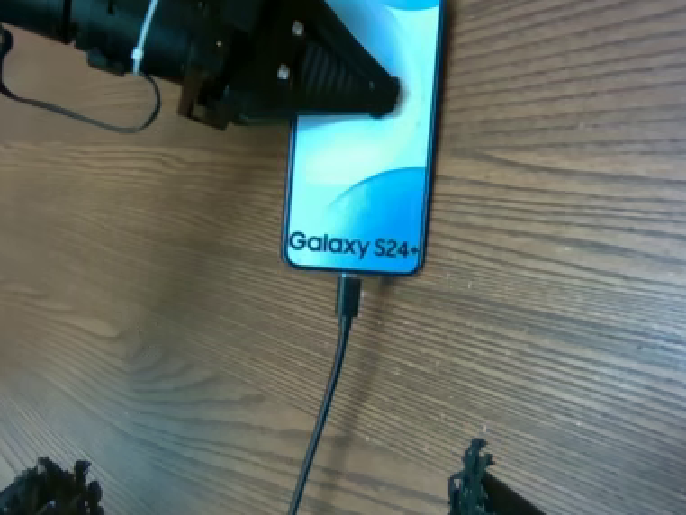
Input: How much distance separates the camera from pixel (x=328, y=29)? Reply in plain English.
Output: Maybe 274 mm.
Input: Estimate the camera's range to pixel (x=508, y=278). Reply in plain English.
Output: Close to 290 mm.
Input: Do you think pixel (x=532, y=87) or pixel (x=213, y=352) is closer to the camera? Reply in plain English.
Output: Pixel (x=532, y=87), I think.
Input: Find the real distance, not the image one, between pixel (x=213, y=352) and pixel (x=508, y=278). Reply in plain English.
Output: Approximately 218 mm.
